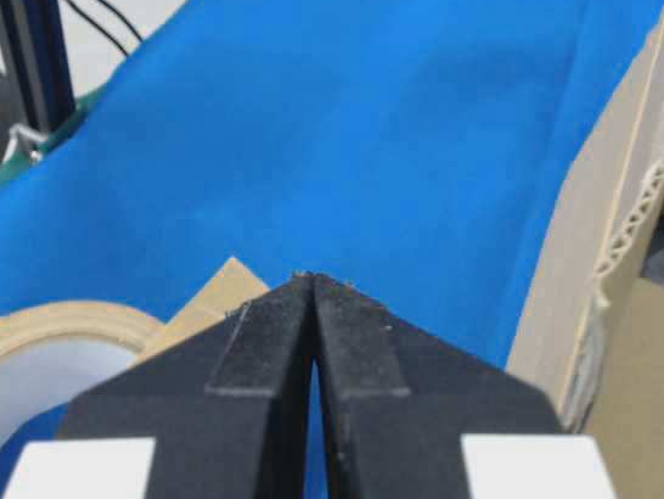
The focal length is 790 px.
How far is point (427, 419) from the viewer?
0.09 m

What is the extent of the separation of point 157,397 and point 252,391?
0.48 inches

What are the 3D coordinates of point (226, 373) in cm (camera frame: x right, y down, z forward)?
(-1.4, 1.6, 10.4)

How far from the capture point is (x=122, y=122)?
0.35 meters

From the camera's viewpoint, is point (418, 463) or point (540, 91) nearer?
point (418, 463)

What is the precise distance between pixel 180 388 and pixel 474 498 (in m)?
0.04

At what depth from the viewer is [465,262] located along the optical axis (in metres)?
0.33

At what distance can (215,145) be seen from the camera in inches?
13.66

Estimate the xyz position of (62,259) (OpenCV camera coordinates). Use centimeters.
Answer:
(-10.4, 0.4, 30.4)

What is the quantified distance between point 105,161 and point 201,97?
0.06 metres

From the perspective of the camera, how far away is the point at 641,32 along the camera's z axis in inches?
17.05

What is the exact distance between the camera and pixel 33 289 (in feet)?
0.96

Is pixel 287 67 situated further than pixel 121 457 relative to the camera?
Yes

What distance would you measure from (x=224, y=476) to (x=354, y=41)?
1.124ft

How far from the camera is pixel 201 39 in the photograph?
384 mm

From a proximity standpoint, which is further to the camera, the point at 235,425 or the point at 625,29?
the point at 625,29

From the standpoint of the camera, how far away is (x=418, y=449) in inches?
3.28
